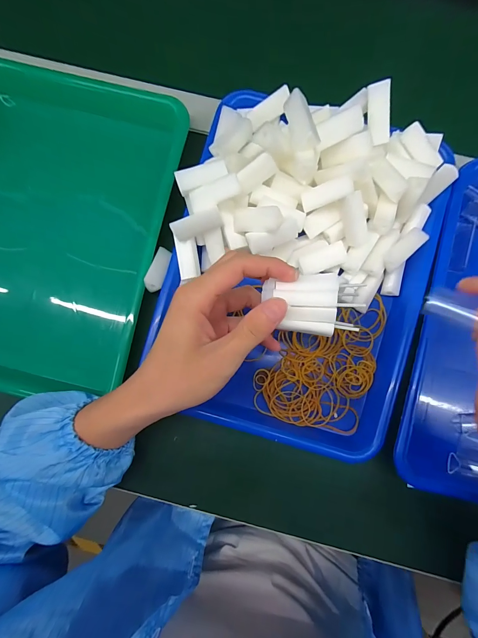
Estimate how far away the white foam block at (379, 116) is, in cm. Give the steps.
Opposite edges: (378, 81), (378, 145)
Physical size ≈ 5.6 cm
Size in the image = 145 − 81 = 64 px
Focal length ≈ 300 px
Depth = focal length × physical size ÷ size in the image = 300 × 5.6 ÷ 64 = 26.2 cm
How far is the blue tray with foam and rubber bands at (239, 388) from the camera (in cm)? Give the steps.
Opposite edges: (445, 191), (364, 461)
Physical size ≈ 26.7 cm
Size in the image = √((445 − 364)² + (461 − 191)²) = 282 px
Depth = focal length × physical size ÷ size in the image = 300 × 26.7 ÷ 282 = 28.4 cm
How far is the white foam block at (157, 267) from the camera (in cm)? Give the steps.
Opposite edges: (167, 250), (148, 291)
Physical size ≈ 4.6 cm
Size in the image = √((167 − 148)² + (291 − 250)²) = 45 px
Depth = focal length × physical size ÷ size in the image = 300 × 4.6 ÷ 45 = 30.7 cm
